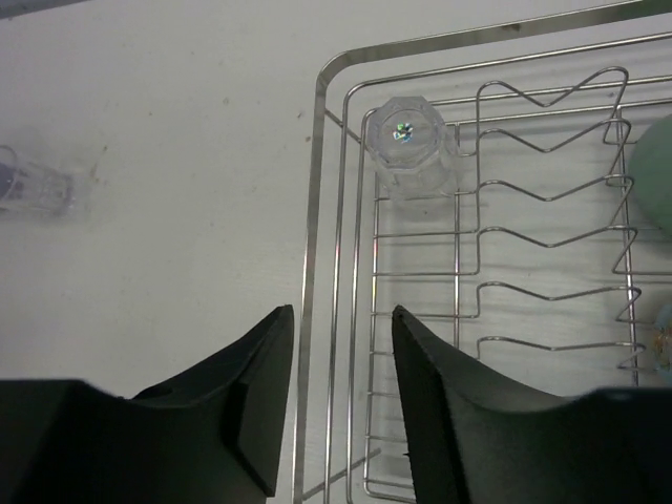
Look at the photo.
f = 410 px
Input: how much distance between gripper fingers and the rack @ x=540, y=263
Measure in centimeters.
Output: around 21.4 centimetres
